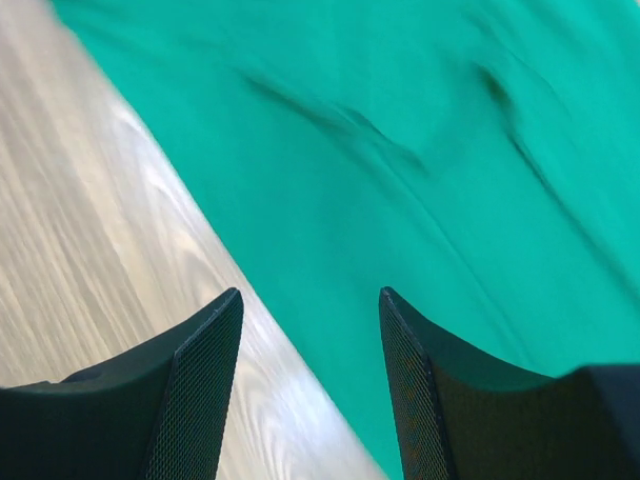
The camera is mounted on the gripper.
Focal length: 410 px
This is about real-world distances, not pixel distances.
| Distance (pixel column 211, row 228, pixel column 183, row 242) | 20 millimeters |
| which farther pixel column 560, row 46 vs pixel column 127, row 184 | Pixel column 127, row 184 |
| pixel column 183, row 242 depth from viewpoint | 260 millimeters |
